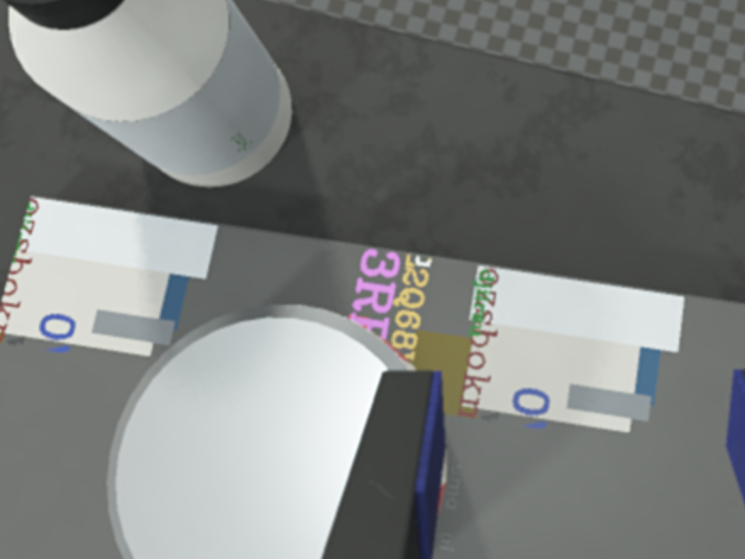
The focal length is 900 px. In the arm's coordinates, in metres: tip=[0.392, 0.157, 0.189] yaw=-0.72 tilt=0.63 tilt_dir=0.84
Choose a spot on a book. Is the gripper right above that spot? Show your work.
Book: at (532, 415)
Where the gripper would land if lowered vertically: (556, 411)
Error right in the picture ≈ -0.006 m
Error up in the picture ≈ -0.002 m
Picture right, in the arm's axes = (cos(yaw), sin(yaw)) = (cos(-0.72), sin(-0.72)) = (0.752, -0.659)
Picture up, in the arm's axes = (-sin(yaw), cos(yaw)) = (0.659, 0.752)
Move = error right * picture right + error up * picture up = -0.006 * (0.752, -0.659) + (-0.002) * (0.659, 0.752) = (-0.006, 0.002) m
Target = tip + move = (0.392, 0.157) + (-0.006, 0.002) = (0.386, 0.159) m
Distance to move = sqrt((-0.006)^2 + 0.002^2) = 0.006 m
Lined up (within 0.02 m)? 0.006 < 0.02, so yes
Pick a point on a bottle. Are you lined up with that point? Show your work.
Bottle: at (131, 29)
Where the gripper would land if lowered vertically: (556, 411)
Error right in the picture ≈ -0.098 m
Error up in the picture ≈ 0.084 m
Picture right, in the arm's axes = (cos(yaw), sin(yaw)) = (cos(-0.72), sin(-0.72)) = (0.752, -0.659)
Picture up, in the arm's axes = (-sin(yaw), cos(yaw)) = (0.659, 0.752)
Move = error right * picture right + error up * picture up = -0.098 * (0.752, -0.659) + 0.084 * (0.659, 0.752) = (-0.018, 0.128) m
Target = tip + move = (0.392, 0.157) + (-0.018, 0.128) = (0.374, 0.285) m
Distance to move = sqrt((-0.018)^2 + 0.128^2) = 0.129 m
Lined up (within 0.02 m)? 0.129 >= 0.02, so no
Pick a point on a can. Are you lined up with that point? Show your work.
Can: at (242, 461)
Where the gripper would land if lowered vertically: (556, 411)
Error right in the picture ≈ -0.081 m
Error up in the picture ≈ -0.012 m
Picture right, in the arm's axes = (cos(yaw), sin(yaw)) = (cos(-0.72), sin(-0.72)) = (0.752, -0.659)
Picture up, in the arm's axes = (-sin(yaw), cos(yaw)) = (0.659, 0.752)
Move = error right * picture right + error up * picture up = -0.081 * (0.752, -0.659) + (-0.012) * (0.659, 0.752) = (-0.069, 0.044) m
Target = tip + move = (0.392, 0.157) + (-0.069, 0.044) = (0.323, 0.201) m
Distance to move = sqrt((-0.069)^2 + 0.044^2) = 0.082 m
Lined up (within 0.02 m)? 0.082 >= 0.02, so no
